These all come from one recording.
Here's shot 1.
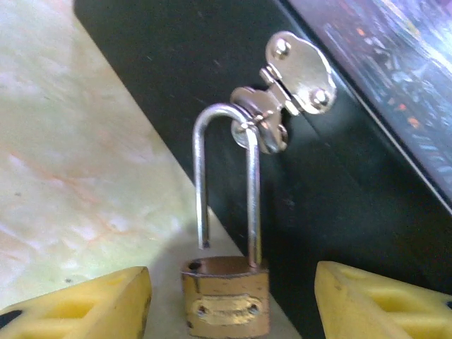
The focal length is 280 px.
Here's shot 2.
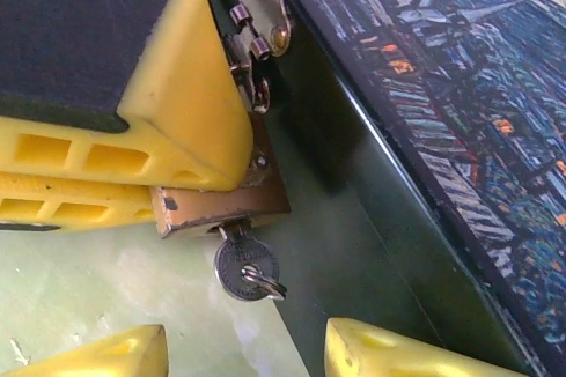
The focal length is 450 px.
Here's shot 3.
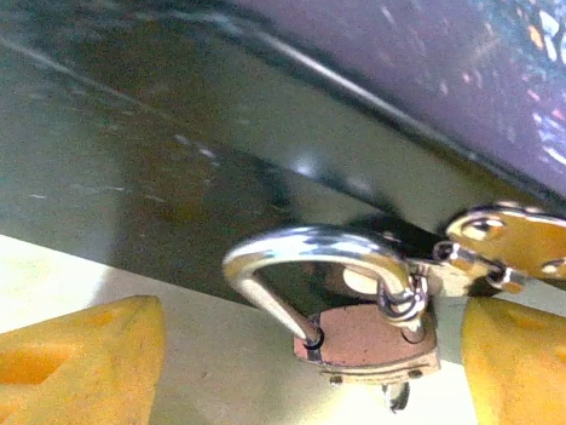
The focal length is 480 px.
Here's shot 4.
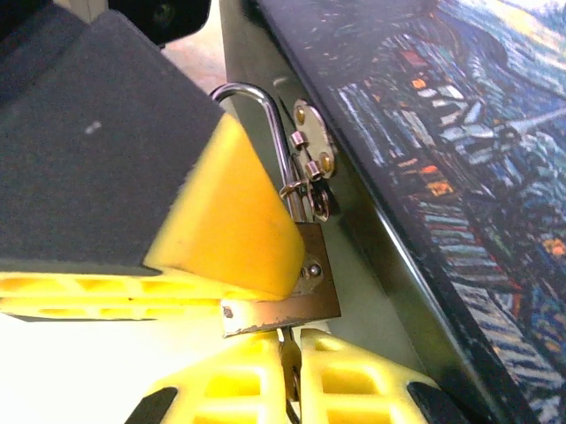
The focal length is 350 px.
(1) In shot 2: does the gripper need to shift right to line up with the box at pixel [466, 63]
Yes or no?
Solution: yes
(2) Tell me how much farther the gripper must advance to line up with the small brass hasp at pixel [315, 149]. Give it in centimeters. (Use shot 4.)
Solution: 2.1
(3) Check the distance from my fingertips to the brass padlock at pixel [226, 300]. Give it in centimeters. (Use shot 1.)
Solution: 0.9
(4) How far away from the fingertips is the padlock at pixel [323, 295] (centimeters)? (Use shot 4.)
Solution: 1.9
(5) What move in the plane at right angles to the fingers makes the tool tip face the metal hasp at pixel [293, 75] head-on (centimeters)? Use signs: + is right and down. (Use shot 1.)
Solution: (+1.7, -6.4)
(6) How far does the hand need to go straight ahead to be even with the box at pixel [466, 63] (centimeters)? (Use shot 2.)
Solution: 3.1
